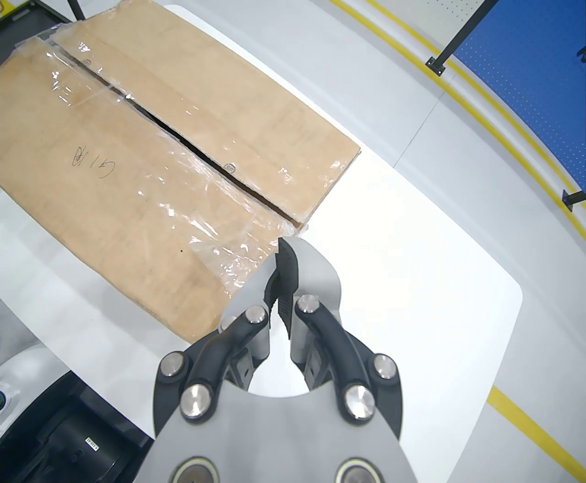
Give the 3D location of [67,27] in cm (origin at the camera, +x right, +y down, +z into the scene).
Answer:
(-21.6, -20.4, 18.3)

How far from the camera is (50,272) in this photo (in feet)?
0.927

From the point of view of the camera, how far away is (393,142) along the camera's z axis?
1.227 metres

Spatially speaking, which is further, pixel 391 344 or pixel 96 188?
pixel 391 344

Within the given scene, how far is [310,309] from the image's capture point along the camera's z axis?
0.082 meters

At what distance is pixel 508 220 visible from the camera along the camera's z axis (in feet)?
4.352

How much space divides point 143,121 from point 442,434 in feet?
1.918

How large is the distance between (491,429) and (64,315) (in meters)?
1.746

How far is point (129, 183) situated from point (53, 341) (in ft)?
0.871

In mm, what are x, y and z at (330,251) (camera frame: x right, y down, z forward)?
(66, 25, 375)

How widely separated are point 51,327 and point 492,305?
28.65 inches

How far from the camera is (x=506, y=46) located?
1223mm

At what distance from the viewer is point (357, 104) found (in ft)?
4.004

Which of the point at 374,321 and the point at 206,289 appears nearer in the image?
the point at 206,289

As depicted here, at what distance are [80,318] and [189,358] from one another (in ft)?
1.069

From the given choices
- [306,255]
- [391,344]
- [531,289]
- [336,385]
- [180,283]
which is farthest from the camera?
[531,289]

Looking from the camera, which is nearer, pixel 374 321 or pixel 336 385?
pixel 336 385

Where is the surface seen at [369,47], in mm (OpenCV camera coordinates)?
(521, -1252, 1397)

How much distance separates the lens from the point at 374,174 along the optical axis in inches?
16.99

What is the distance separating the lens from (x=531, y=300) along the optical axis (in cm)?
124.0

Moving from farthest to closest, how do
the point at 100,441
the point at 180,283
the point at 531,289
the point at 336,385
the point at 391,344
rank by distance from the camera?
the point at 531,289, the point at 100,441, the point at 391,344, the point at 180,283, the point at 336,385

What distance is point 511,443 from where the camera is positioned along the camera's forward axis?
3.353ft

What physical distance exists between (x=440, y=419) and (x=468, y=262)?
0.284 m
